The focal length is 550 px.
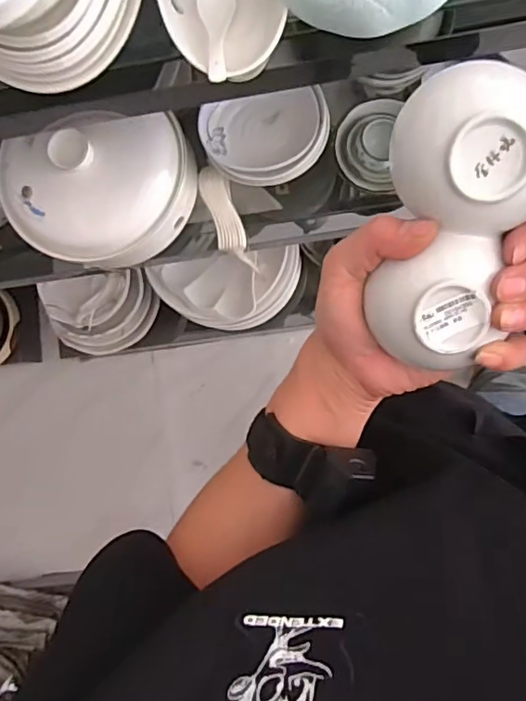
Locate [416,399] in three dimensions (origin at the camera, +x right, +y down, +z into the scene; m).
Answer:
(0.145, 0.045, 0.513)

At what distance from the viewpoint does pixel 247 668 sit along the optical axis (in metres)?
0.239

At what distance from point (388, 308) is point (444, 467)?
100mm

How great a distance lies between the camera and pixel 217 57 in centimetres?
53.7

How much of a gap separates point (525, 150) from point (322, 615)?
230 mm

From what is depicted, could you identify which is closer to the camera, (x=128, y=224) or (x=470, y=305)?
(x=470, y=305)

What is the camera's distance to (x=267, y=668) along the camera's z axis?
0.775 feet

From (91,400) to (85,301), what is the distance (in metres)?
0.409

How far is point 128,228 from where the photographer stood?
87.7 centimetres

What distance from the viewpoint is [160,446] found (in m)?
1.700

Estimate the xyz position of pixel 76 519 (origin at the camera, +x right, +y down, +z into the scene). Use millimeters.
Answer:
(-528, 480, 1692)

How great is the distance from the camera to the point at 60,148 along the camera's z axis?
0.807 meters

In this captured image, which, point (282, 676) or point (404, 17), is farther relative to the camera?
point (404, 17)

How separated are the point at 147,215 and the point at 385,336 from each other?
0.636 meters

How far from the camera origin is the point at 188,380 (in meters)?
1.652

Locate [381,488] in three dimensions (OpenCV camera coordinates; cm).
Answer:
(6.8, 7.8, 31.5)

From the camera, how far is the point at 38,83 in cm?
56.9

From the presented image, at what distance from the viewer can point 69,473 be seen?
1.686 metres

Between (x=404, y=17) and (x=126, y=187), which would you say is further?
(x=126, y=187)

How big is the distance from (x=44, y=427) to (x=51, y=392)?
0.336 ft

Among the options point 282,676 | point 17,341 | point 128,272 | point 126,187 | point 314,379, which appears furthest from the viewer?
point 17,341

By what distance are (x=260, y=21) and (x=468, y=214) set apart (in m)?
0.438

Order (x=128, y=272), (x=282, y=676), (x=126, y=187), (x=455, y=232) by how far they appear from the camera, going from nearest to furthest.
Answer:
(x=282, y=676), (x=455, y=232), (x=126, y=187), (x=128, y=272)
